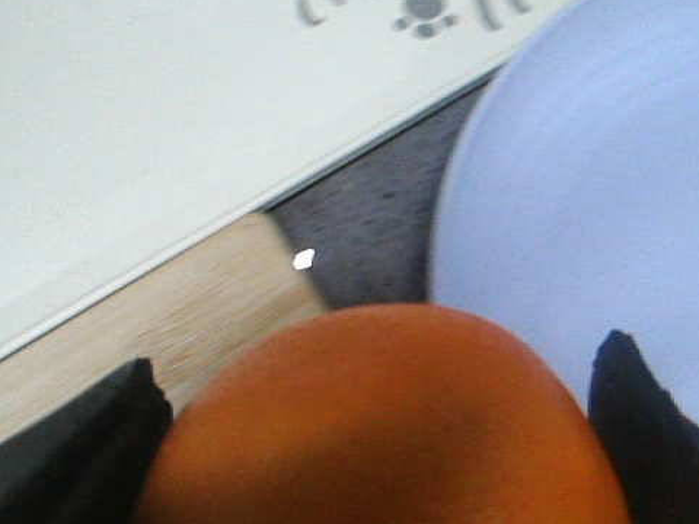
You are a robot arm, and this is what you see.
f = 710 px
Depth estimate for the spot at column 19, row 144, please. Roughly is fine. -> 25 cm or so.
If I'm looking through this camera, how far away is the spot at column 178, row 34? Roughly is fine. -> It's about 26 cm away.
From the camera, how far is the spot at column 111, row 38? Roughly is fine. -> Somewhere near 26 cm.
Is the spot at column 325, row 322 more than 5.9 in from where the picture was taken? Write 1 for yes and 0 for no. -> 0
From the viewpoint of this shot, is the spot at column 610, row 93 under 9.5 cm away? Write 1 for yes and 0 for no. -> 0
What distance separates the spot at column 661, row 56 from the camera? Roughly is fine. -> 24 cm or so.
